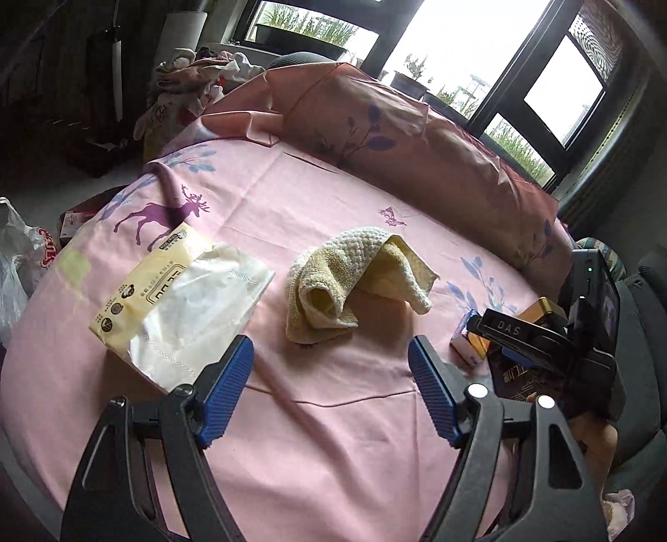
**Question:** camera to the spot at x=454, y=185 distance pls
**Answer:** About 52.1 cm from the camera.

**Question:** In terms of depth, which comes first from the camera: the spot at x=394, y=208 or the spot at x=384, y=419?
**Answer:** Looks like the spot at x=384, y=419.

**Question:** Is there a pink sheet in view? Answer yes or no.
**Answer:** Yes

